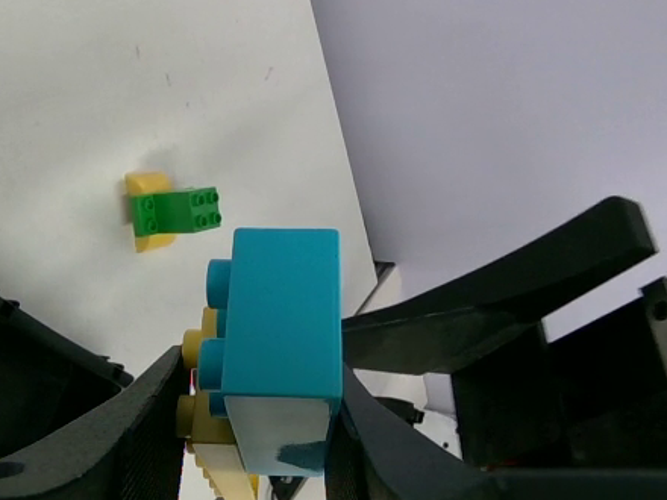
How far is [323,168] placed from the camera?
0.722 m

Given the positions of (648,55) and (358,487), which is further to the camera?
(648,55)

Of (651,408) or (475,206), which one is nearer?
(651,408)

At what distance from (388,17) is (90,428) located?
68.9 centimetres

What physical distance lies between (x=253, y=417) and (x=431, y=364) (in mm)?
129

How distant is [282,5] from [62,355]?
0.464 metres

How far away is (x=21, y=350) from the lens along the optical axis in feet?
1.174

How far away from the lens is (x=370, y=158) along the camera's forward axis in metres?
0.812

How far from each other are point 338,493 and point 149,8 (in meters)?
0.477

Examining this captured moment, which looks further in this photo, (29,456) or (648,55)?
(648,55)

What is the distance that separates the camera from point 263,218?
618 millimetres

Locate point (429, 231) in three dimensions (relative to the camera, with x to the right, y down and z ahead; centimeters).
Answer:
(13.1, -2.5, 83.7)

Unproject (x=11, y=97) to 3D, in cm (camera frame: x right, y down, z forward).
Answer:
(-21.2, -10.1, 37.7)

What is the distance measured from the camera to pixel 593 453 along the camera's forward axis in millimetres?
179

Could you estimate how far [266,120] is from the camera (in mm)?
620

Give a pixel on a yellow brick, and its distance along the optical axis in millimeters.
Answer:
(208, 452), 126 millimeters

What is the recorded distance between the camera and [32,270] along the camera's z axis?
0.388 m

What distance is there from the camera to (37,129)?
39.3cm

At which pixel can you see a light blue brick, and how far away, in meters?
(276, 328), 0.100 meters
